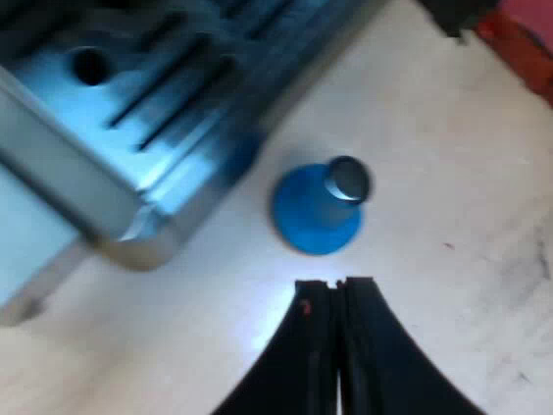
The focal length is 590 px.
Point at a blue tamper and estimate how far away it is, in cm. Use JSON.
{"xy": [319, 198], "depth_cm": 27.8}
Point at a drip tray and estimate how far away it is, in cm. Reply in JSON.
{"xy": [144, 77], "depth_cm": 27.0}
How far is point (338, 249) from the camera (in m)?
0.33
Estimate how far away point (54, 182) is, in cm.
25.4
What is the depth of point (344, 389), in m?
0.11
